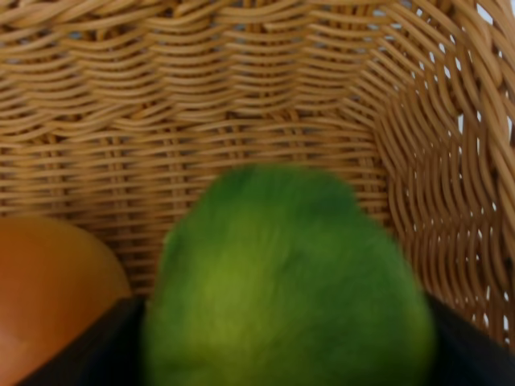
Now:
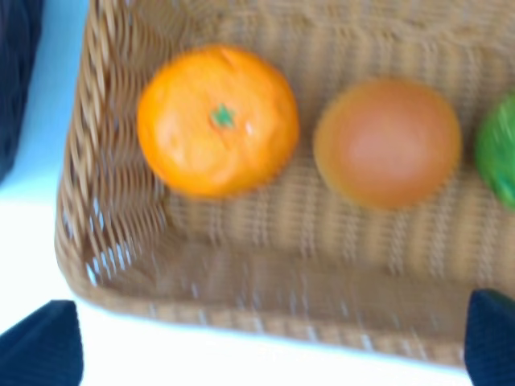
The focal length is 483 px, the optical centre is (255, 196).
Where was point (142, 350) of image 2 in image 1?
out of view
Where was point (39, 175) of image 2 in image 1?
out of view
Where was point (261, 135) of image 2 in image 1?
out of view
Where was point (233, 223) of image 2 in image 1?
out of view
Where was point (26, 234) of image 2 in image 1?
out of view
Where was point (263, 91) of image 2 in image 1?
out of view
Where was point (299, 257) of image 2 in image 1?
out of view
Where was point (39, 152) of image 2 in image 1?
out of view
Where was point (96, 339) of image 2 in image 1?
out of view
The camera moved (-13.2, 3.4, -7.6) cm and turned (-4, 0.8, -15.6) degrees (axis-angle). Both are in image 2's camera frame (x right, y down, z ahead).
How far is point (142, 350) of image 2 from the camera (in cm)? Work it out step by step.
In image 1: out of view, so can't triangulate
Depth by eye ≈ 27.1 cm
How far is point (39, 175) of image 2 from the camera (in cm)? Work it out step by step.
In image 1: out of view, so can't triangulate
Depth by eye ≈ 27.2 cm
